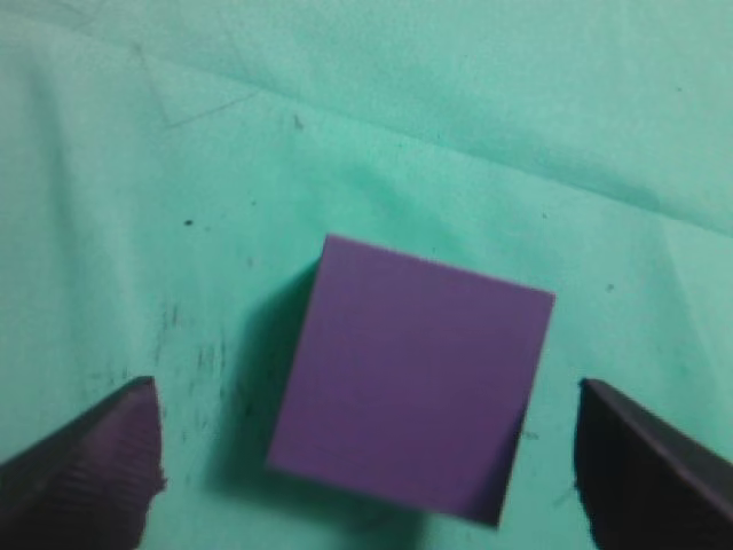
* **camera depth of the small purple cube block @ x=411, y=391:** 135mm
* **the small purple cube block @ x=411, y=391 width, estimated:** 57mm
